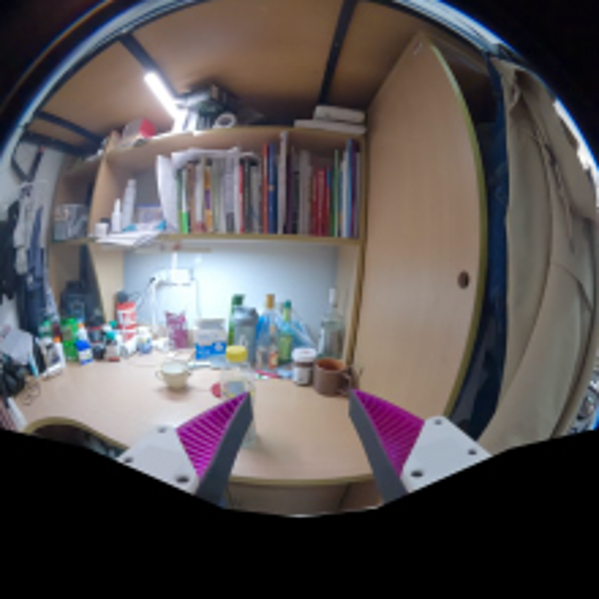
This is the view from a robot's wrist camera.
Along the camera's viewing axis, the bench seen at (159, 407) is 21 inches out.
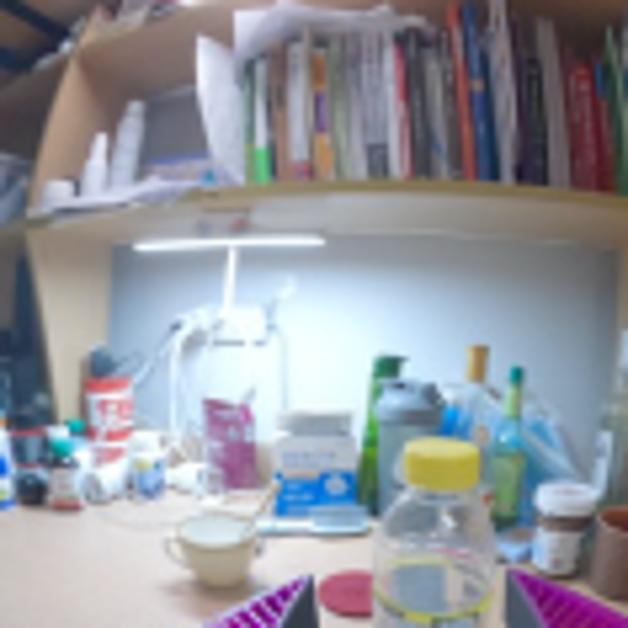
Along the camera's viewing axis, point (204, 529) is 20 inches out.
